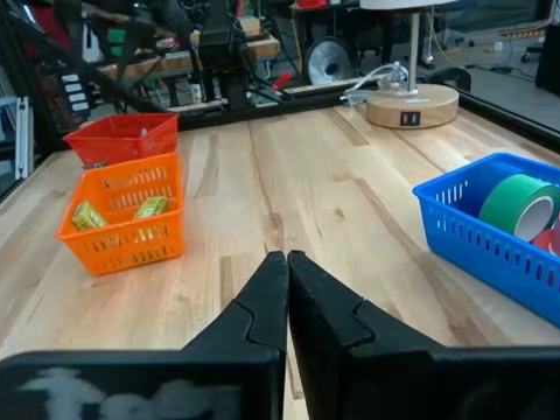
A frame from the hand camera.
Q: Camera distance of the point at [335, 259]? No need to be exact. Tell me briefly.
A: Its depth is about 34cm.
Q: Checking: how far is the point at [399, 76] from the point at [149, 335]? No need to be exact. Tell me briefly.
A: Around 60cm, point to point.
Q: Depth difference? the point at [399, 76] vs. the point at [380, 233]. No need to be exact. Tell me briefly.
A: Estimated 31cm.
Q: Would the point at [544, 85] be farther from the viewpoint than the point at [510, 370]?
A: Yes
